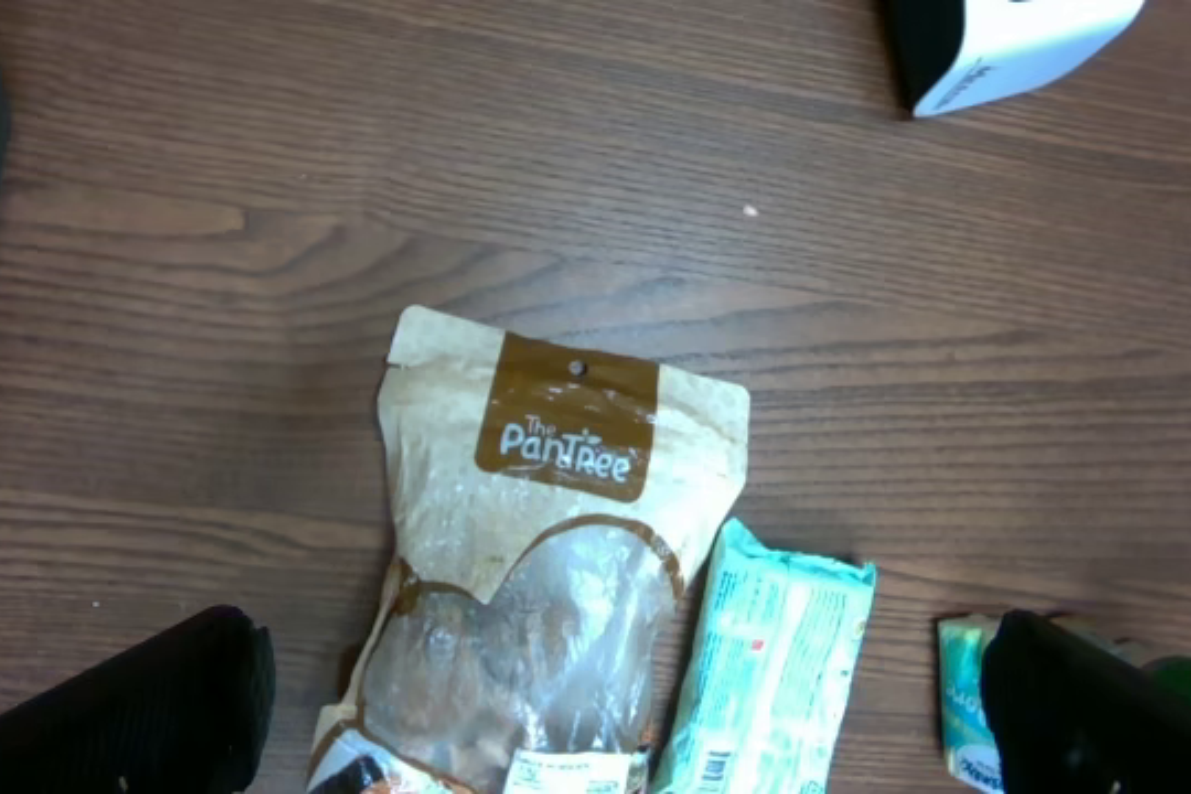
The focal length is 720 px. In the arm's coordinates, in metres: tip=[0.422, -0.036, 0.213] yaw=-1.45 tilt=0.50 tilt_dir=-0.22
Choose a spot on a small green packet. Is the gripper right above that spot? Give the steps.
Small green packet: pixel (967, 631)
Where the gripper would land: (513, 489)
Offset right in the picture ≈ 0.212 m
Offset up in the picture ≈ -0.070 m
Picture right, in the arm's axes = (cos(yaw), sin(yaw)) = (cos(-1.45), sin(-1.45)) = (0.121, -0.993)
Picture up, in the arm's axes = (-sin(yaw), cos(yaw)) = (0.993, 0.121)
Move = offset right × picture right + offset up × picture up = 0.212 × (0.121, -0.993) + (-0.070) × (0.993, 0.121) = (-0.044, -0.219) m
Goal = tip + move = (0.422, -0.036) + (-0.044, -0.219) = (0.378, -0.255) m
Distance to move = √((-0.044)² + (-0.219)²) = 0.223 m
Lined up (within 0.02 m)? 0.223 ≥ 0.02, so no
